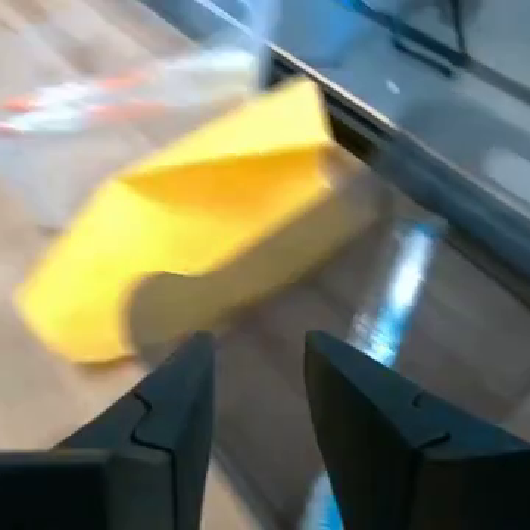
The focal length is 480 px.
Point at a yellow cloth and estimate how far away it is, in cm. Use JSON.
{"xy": [184, 212], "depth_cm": 28.7}
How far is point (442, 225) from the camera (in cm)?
26.9
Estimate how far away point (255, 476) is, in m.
0.216
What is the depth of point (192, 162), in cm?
27.5
